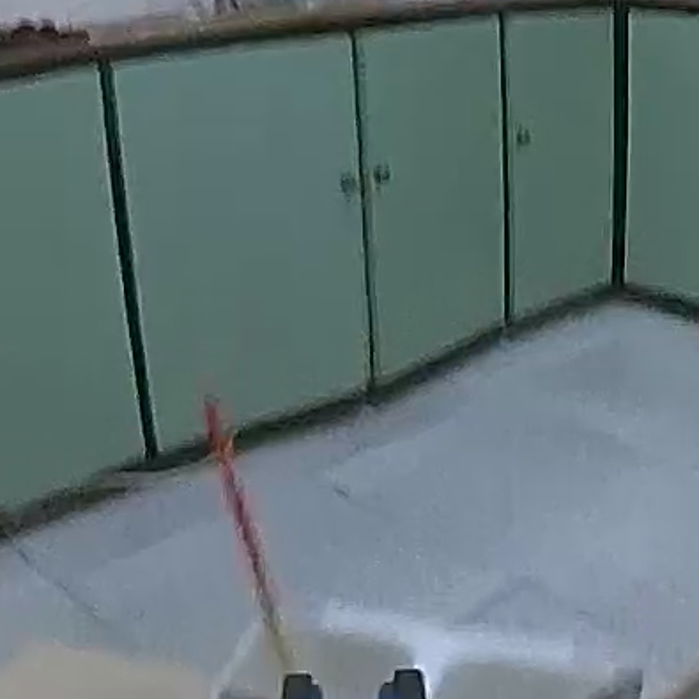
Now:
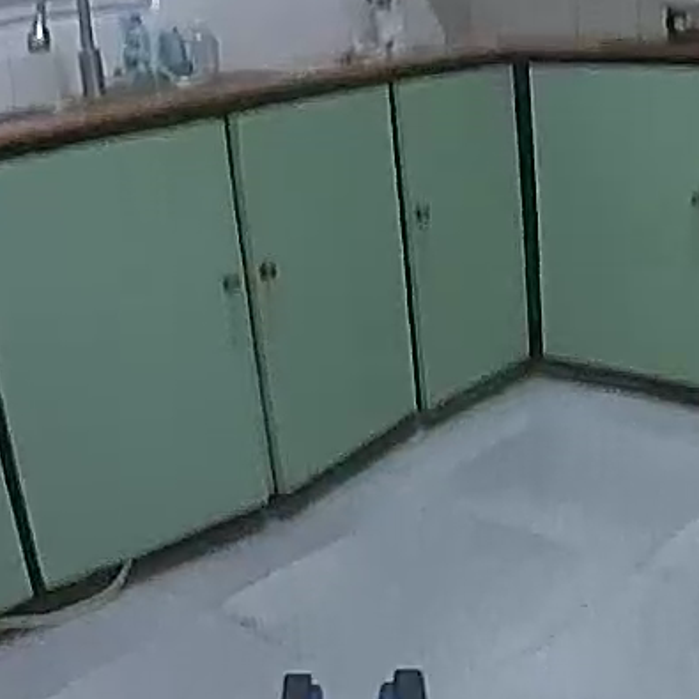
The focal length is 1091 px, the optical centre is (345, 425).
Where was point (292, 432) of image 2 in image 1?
[391, 327]
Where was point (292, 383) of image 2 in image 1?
[395, 282]
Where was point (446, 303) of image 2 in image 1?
[539, 222]
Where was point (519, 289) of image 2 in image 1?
[607, 215]
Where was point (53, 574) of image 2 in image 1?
[166, 438]
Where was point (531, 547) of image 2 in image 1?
[604, 447]
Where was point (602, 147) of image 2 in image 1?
[692, 91]
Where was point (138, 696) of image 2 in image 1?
[241, 548]
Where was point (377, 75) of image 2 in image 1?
[489, 7]
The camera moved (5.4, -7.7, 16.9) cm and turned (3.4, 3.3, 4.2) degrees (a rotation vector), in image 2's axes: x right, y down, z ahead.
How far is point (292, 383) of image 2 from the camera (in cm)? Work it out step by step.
Match in image 1: (395, 282)
Lens distortion: small
Corrected for the turn = (395, 282) rotated by (-3.4, -3.3, -4.2) degrees = (324, 347)
Parallax in y = 347 - 383 = -36 px
Pixels from centre = 347 - 425 = -78 px
Depth = (focal length * move down - pixels from centre * move ahead) / parallax = (1091 * (-7.7) - (-78) * 16.9) / (-36) = (-8400.7 - (-1318.2)) / (-36) = -7082.5 / (-36) = 196.7 cm
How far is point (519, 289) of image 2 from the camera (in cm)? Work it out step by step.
Match in image 1: (607, 215)
Lens distortion: too large to triangulate
Depth: about 244.7 cm
